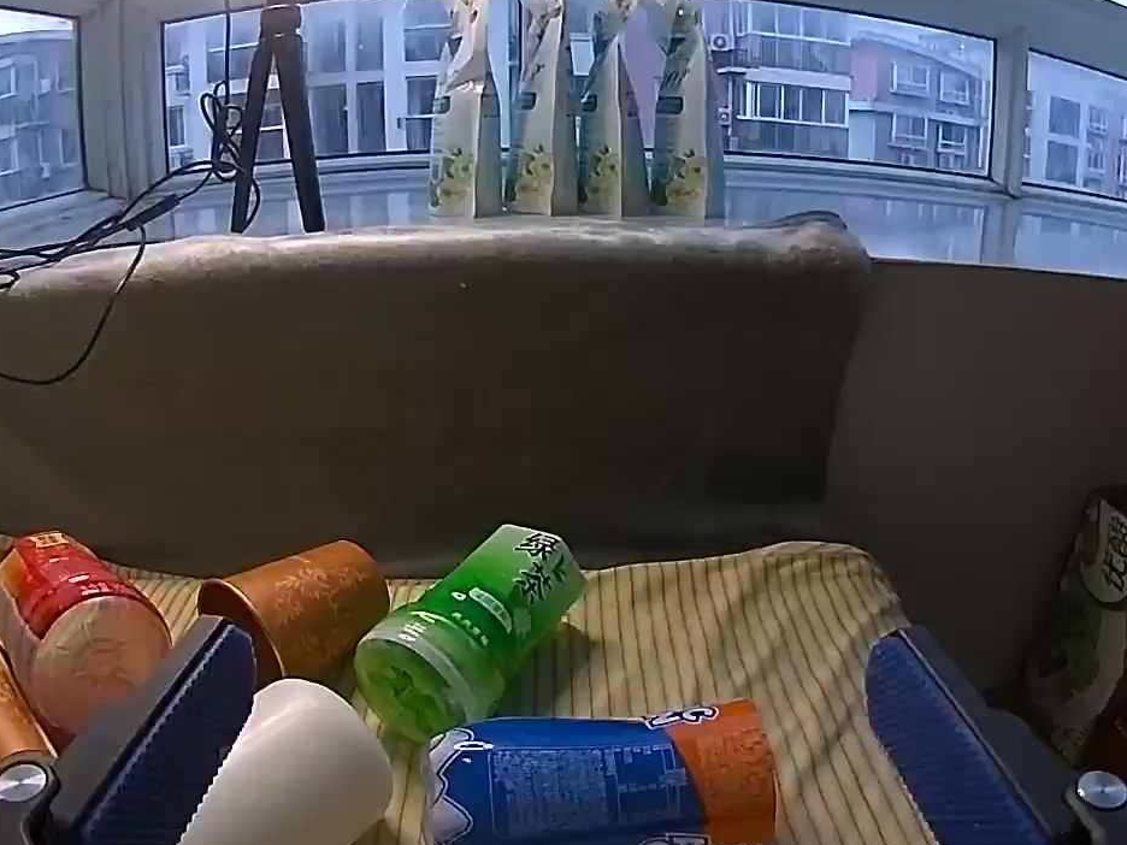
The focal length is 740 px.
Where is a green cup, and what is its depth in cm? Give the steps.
Location: (470, 633)
Edges: (435, 583), (512, 684)
Apparent span = sqrt((512 - 435)^2 + (684 - 583)^2) = 127 px
Real span ≈ 5.6 cm
Depth = focal length * real span / apparent span = 740 * 5.6 / 127 = 32.6 cm
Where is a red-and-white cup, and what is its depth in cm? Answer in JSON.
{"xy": [76, 628], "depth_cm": 26.5}
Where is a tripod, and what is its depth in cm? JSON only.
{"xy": [285, 35], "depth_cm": 45.6}
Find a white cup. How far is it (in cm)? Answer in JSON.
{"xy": [278, 807], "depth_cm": 21.3}
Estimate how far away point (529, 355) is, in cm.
43.7
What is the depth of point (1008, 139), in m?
1.09
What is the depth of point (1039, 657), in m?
0.56
